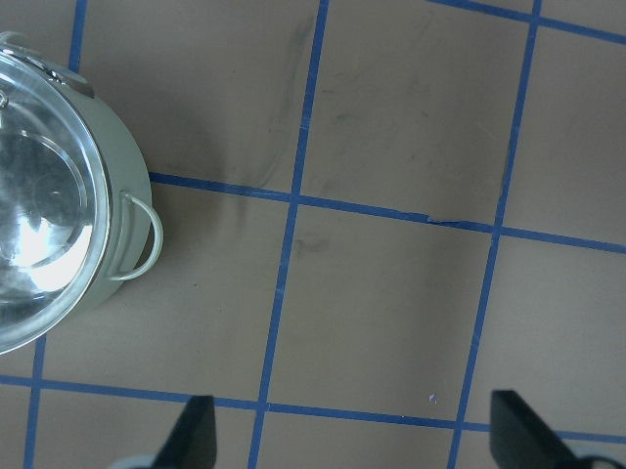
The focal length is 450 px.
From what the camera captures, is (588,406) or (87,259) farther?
(588,406)

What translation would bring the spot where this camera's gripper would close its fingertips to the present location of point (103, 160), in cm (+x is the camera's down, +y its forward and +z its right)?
(-11.4, 18.3, -17.5)

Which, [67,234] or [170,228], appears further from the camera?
[170,228]

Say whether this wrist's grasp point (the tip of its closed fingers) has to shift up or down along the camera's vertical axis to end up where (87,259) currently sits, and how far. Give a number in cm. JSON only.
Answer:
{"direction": "up", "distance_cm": 3.9}

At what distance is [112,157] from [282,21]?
235mm

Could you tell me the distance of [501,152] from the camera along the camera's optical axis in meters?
0.51

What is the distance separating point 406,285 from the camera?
1.696ft

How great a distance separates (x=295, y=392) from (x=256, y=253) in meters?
0.17

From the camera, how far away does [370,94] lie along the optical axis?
491 mm

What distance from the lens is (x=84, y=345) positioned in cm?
48.6

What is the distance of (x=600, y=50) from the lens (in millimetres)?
513

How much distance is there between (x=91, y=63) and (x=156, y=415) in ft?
1.26

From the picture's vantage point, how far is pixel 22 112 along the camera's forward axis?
37.5cm

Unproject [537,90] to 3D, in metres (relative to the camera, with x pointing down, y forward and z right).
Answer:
(-0.160, 0.510, 0.247)

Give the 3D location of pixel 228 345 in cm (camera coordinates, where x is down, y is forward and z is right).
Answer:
(12.7, 50.2, -10.1)

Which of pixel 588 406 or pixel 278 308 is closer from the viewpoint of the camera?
pixel 278 308

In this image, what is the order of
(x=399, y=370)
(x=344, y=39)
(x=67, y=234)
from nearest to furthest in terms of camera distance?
(x=67, y=234), (x=344, y=39), (x=399, y=370)

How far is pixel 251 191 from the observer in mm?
488

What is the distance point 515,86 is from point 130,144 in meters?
0.41

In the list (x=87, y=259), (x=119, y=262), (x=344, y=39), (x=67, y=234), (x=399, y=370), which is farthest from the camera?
(x=399, y=370)

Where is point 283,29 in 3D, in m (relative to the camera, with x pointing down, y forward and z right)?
(-0.213, 0.475, -0.038)

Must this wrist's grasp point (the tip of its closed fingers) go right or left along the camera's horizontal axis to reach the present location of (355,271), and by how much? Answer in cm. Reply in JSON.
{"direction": "right", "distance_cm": 3.0}

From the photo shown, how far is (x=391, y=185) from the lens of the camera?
0.50 m

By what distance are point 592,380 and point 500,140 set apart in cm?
31.9

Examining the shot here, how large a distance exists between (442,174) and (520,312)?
0.625 ft

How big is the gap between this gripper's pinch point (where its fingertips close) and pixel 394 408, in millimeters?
407

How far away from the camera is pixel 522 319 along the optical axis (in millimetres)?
536
